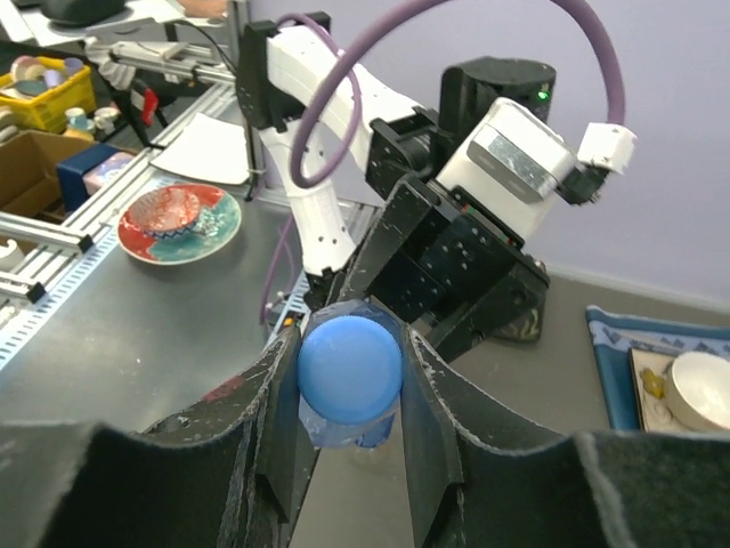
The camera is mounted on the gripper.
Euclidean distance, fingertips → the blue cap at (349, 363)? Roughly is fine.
roughly 2cm

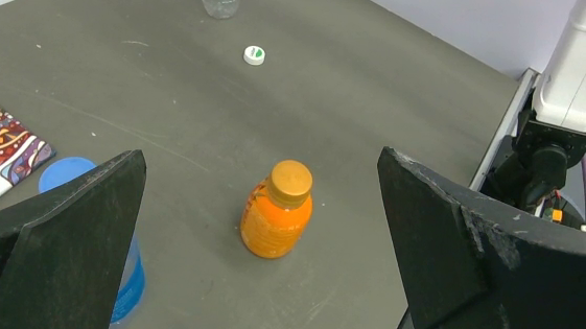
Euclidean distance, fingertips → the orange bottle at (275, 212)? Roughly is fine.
roughly 24cm

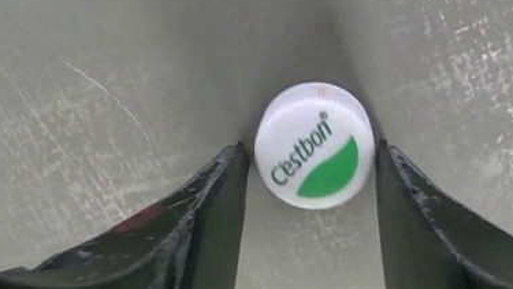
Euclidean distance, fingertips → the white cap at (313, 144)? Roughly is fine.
roughly 1cm

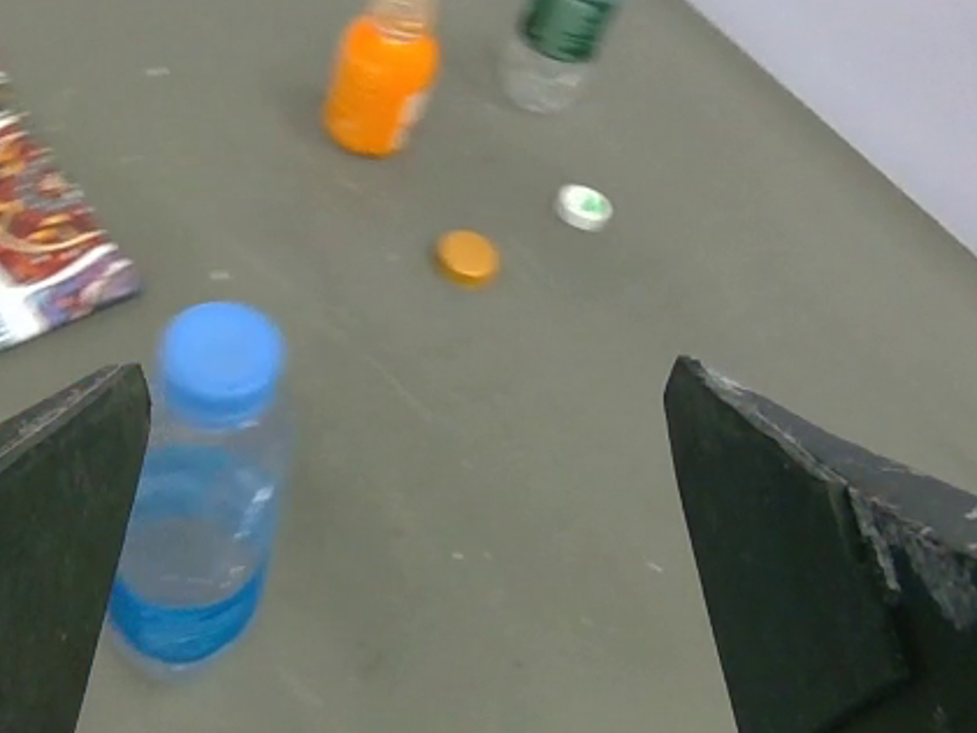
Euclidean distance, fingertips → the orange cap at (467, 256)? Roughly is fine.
roughly 44cm

